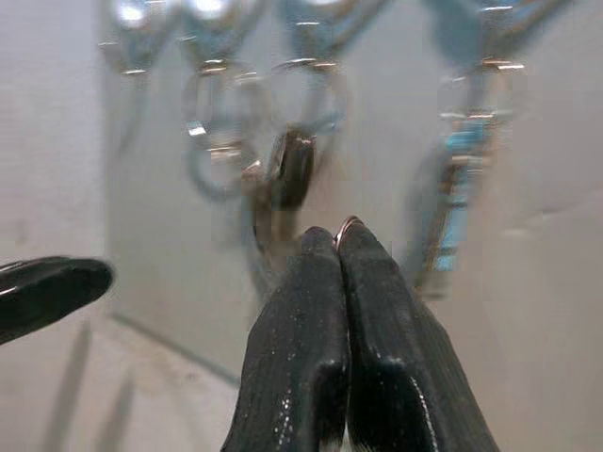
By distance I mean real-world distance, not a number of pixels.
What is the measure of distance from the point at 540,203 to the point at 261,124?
4.23 inches

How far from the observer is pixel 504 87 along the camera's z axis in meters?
0.109

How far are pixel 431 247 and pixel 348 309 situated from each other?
0.068 meters

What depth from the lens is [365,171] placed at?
13.8 centimetres

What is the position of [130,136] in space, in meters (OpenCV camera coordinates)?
(-0.100, -0.051, 0.224)

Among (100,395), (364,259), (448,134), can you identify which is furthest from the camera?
(100,395)

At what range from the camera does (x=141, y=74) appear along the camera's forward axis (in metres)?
0.208

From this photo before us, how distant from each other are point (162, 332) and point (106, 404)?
0.122m

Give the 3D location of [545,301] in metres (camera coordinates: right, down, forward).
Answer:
(0.073, 0.023, 0.112)

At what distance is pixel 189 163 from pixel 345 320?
0.151 meters

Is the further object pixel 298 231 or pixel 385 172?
pixel 298 231

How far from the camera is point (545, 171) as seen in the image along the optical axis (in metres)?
0.107

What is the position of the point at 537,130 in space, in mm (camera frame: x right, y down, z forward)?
(67, -26, 107)

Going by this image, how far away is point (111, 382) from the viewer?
0.294 meters

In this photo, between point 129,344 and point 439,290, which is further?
point 129,344

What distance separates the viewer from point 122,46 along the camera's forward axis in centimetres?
21.4

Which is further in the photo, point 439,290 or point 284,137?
point 284,137

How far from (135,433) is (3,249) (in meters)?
0.248

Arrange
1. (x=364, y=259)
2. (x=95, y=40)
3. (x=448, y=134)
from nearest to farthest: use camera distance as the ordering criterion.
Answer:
1. (x=364, y=259)
2. (x=448, y=134)
3. (x=95, y=40)

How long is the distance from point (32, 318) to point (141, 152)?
10.8 centimetres

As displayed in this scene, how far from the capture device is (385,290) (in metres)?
0.067

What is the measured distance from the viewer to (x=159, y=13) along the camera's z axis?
0.191m

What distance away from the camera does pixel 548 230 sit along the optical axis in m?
0.109
